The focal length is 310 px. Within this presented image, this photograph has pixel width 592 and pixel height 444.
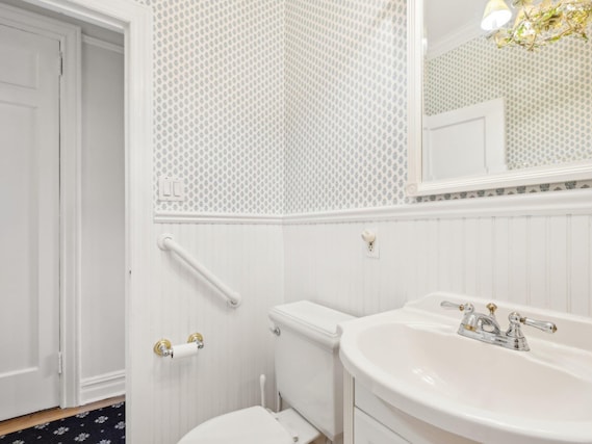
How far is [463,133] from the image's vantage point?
950 millimetres

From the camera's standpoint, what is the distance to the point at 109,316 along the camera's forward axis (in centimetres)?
205

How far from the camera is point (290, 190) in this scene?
165 cm

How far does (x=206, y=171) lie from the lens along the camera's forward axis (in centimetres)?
143

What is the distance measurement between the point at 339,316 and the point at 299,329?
0.17 m

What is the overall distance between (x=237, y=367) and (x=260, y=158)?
3.44 feet

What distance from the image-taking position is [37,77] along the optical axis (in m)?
1.83

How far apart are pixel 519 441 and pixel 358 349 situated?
330 mm

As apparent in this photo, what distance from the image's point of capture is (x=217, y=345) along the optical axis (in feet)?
4.83

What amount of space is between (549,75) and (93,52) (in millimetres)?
2417

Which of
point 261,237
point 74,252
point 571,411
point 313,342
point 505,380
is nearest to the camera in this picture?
point 571,411

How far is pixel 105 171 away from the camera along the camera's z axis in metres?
2.06

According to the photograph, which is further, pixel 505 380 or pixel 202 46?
pixel 202 46

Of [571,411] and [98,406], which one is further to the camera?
[98,406]

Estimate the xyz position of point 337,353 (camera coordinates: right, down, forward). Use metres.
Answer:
(0.13, 0.42, 1.02)

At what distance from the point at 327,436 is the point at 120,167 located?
1.99 meters

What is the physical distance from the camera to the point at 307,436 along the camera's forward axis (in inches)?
43.4

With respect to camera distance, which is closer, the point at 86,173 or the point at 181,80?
the point at 181,80

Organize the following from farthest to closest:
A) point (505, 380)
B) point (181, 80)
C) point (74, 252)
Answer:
point (74, 252), point (181, 80), point (505, 380)

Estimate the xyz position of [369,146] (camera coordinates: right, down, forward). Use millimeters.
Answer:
(282, -291, 1211)

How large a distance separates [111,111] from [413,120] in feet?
6.45

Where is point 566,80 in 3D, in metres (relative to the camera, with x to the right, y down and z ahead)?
(0.66, -0.34, 0.78)

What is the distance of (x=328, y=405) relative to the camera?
104 cm
